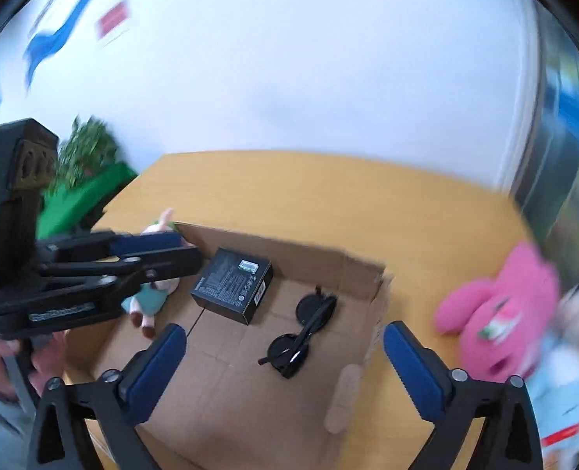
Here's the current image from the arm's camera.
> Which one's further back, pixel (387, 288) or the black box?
The black box
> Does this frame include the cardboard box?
Yes
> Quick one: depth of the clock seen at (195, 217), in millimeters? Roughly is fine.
I can't tell, because I don't see any clock.
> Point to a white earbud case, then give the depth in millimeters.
The camera can't see the white earbud case from here.
